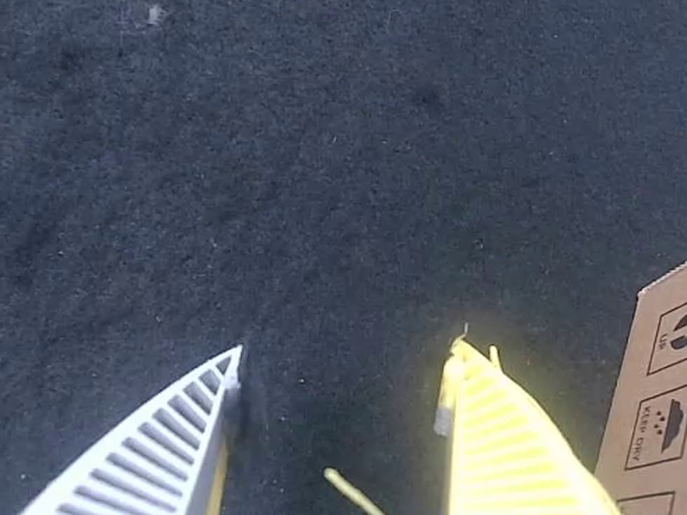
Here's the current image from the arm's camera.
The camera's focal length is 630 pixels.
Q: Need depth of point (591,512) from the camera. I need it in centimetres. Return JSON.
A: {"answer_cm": 9}
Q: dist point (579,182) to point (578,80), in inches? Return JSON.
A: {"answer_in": 2}
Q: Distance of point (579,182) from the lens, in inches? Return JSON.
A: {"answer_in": 10}
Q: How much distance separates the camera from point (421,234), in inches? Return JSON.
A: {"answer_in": 9}
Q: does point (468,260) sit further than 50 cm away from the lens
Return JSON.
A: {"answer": false}
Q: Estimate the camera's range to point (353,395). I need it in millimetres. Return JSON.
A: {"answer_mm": 191}
